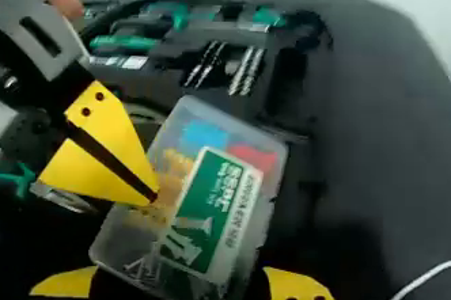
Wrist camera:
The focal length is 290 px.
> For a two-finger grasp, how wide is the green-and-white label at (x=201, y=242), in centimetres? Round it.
Somewhere near 4 centimetres.
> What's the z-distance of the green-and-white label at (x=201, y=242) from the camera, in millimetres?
Its depth is about 129 millimetres.
